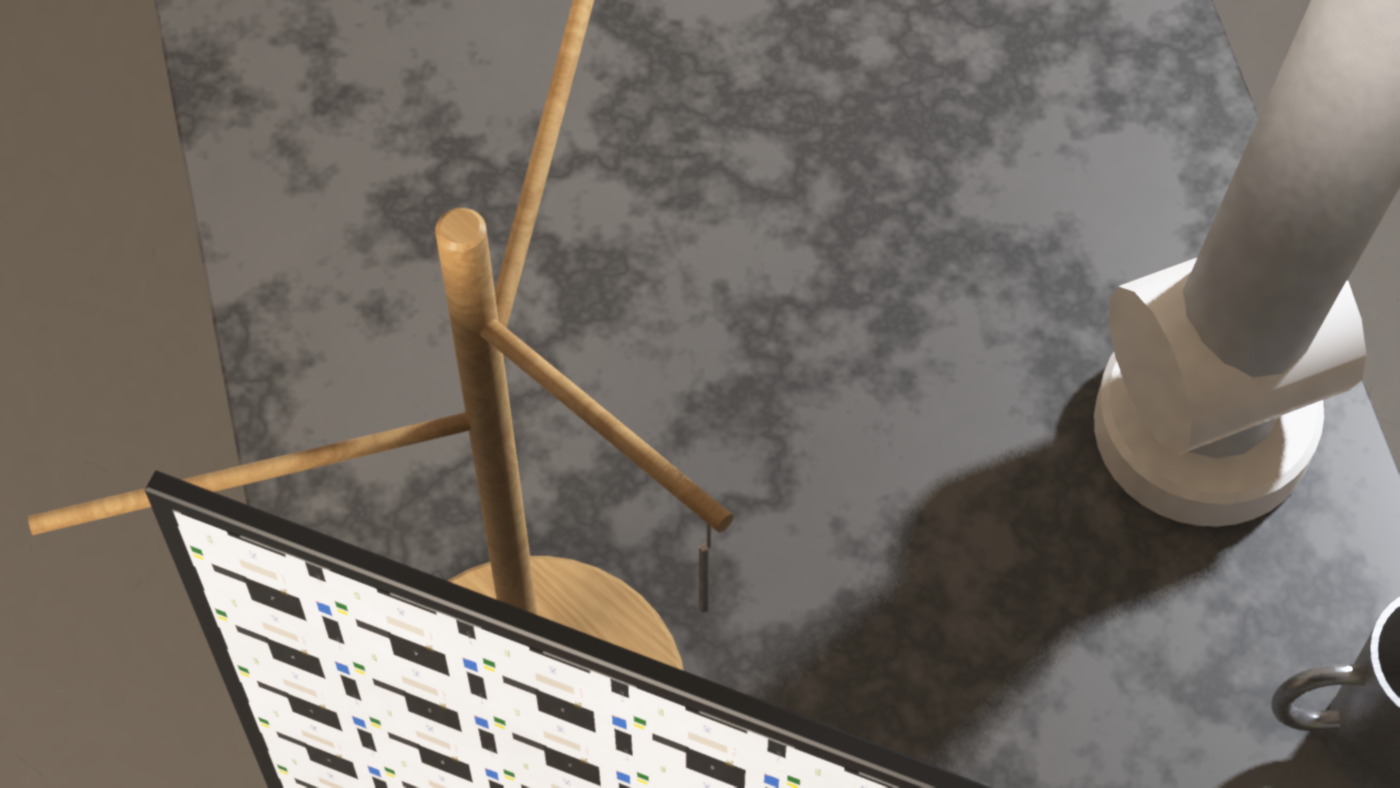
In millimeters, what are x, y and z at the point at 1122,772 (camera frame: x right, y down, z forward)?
(207, 185, 1357)

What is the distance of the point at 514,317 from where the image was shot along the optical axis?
1474mm

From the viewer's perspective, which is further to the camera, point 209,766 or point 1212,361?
point 209,766

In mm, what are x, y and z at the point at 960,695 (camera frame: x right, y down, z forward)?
(129, 149, 1376)

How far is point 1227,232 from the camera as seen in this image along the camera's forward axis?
1228mm

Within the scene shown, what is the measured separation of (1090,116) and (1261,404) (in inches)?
10.44

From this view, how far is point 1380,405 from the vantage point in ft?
7.63

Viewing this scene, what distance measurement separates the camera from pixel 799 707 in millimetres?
1373

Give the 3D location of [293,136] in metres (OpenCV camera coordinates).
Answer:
(-0.224, -0.142, 1.526)

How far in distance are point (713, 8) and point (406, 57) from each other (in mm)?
175

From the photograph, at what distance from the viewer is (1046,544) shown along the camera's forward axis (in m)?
1.41

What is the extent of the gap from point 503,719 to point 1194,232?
2.166ft

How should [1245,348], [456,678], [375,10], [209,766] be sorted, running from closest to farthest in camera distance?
[456,678] → [1245,348] → [375,10] → [209,766]

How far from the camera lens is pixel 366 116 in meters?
1.53

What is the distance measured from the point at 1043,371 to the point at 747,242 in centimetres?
17.4

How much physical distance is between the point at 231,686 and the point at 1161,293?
1.649ft

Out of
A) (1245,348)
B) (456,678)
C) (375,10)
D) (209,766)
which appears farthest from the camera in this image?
(209,766)

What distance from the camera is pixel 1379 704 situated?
127.9cm

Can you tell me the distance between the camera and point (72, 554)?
7.421 feet

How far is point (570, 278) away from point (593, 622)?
0.675 ft

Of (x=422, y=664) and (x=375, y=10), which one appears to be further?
(x=375, y=10)

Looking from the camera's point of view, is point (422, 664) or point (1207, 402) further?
point (1207, 402)

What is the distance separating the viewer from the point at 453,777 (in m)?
1.05
